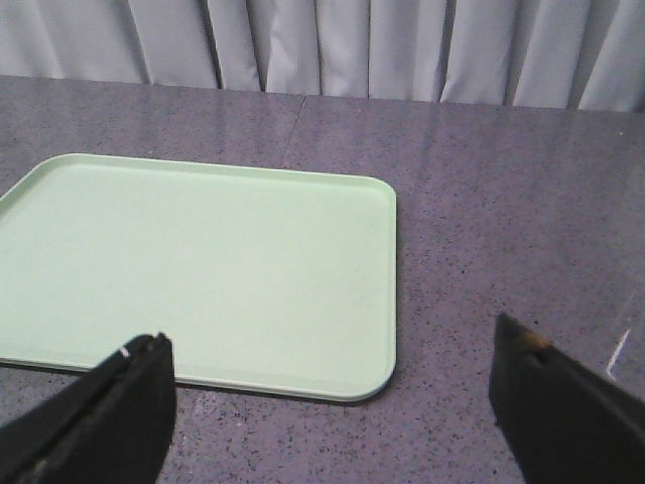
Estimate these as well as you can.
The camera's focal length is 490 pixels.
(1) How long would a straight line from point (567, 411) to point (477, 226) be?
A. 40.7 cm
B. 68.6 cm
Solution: A
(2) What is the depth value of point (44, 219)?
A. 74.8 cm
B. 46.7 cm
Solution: B
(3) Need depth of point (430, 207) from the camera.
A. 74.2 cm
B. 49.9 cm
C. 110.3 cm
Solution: B
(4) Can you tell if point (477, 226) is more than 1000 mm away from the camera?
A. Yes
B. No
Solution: B
